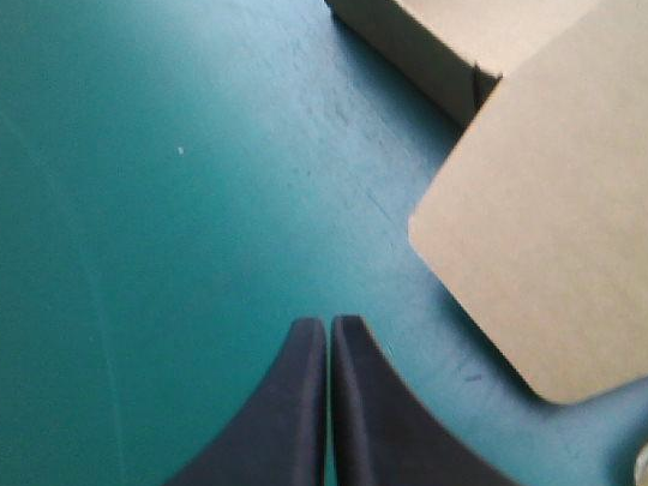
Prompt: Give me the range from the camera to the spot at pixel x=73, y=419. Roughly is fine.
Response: 39 centimetres.

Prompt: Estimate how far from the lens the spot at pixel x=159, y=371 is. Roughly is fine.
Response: 39 centimetres.

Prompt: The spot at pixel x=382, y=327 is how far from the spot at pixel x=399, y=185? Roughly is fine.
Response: 9 centimetres.

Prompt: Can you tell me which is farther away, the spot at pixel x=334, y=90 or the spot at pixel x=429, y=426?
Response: The spot at pixel x=334, y=90.

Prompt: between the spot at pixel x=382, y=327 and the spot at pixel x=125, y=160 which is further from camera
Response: The spot at pixel x=125, y=160.

